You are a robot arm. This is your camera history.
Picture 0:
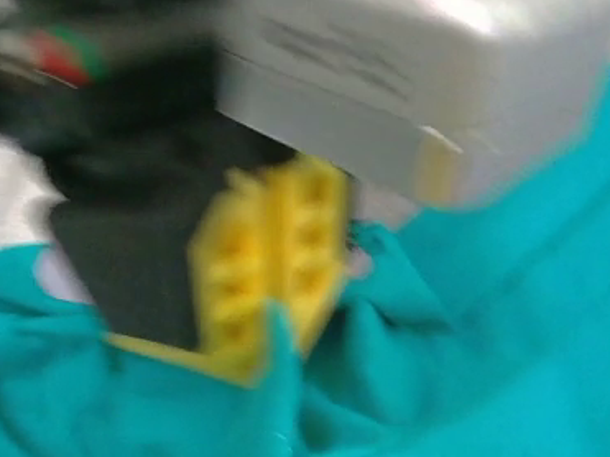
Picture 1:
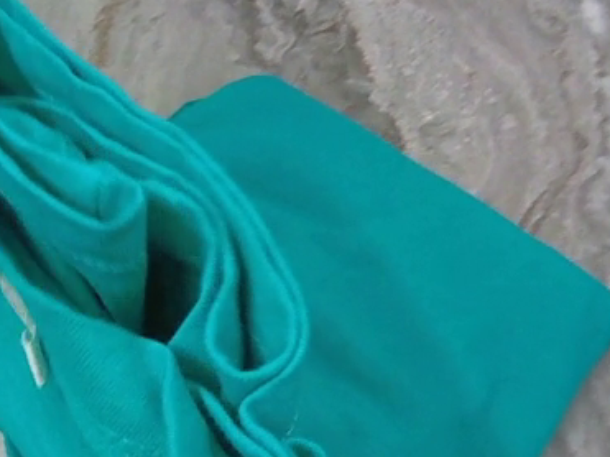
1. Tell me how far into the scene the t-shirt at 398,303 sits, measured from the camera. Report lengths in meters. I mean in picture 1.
0.243 metres
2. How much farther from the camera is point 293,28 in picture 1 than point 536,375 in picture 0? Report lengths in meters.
0.078 metres
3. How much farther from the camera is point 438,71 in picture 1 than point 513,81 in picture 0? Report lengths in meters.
0.264 metres
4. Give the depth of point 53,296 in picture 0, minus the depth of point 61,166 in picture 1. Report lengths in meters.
0.132 metres
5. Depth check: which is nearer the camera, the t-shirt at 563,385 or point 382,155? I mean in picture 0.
point 382,155
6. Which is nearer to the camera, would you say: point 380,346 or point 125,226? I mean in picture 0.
point 125,226
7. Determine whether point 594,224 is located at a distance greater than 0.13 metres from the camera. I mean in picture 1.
yes
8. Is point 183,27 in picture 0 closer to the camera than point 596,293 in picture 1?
yes
